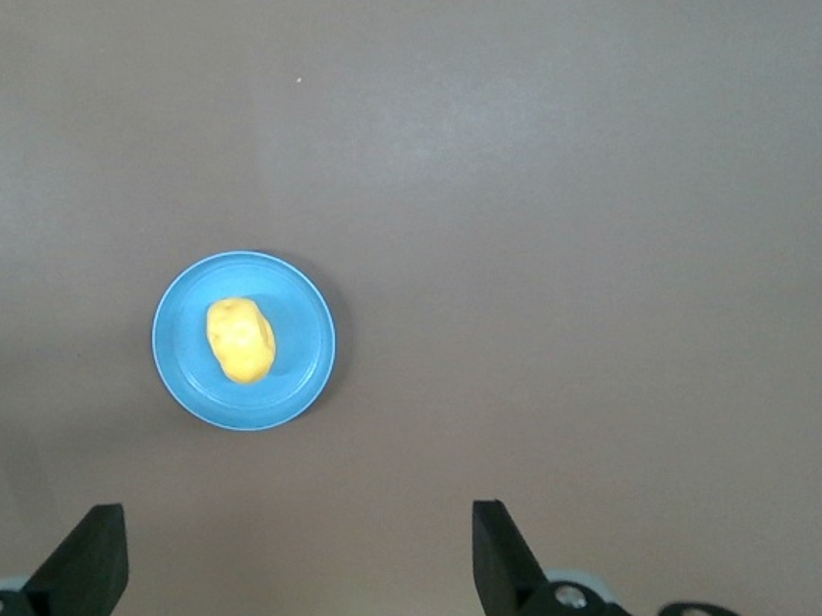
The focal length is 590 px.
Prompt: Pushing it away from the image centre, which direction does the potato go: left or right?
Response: Left.

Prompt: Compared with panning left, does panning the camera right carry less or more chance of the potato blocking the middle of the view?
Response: Less.

